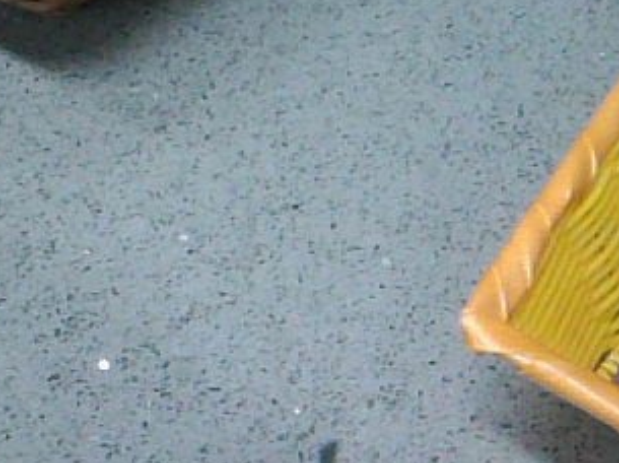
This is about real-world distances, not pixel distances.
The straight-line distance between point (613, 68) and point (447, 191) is 10.3 centimetres.
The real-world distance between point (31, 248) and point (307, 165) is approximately 11.6 centimetres.
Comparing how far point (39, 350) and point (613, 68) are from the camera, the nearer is point (39, 350).
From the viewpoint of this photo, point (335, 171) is 41.3 centimetres away.
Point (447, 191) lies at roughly 40.5 centimetres from the camera.
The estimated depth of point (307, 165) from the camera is 41.5 centimetres.
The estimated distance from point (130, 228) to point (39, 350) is 6.3 centimetres.
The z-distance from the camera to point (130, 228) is 39.8 centimetres.
